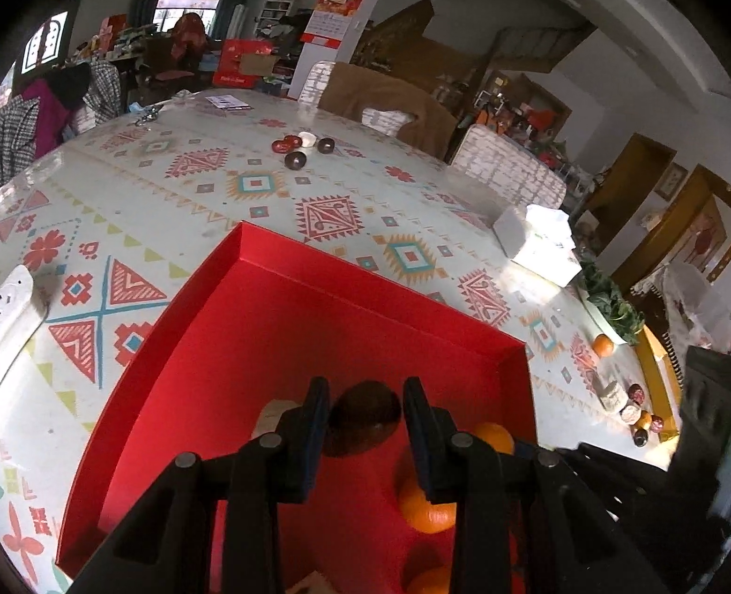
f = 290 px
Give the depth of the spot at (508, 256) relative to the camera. About 37.2 cm.
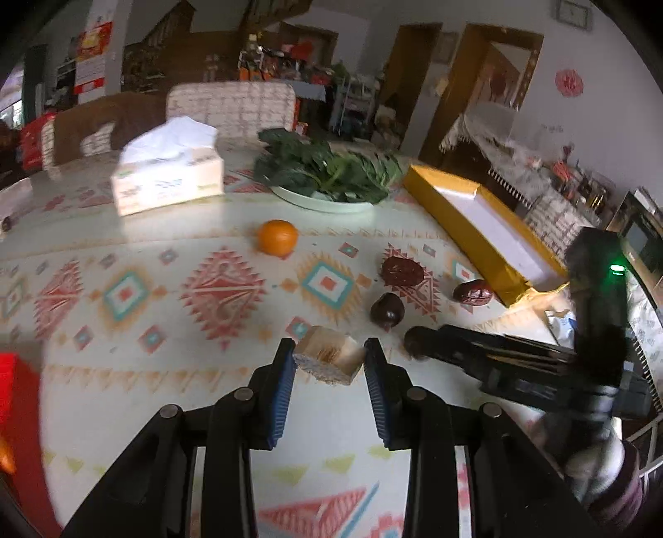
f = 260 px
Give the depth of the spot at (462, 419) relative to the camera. About 6.6 cm.
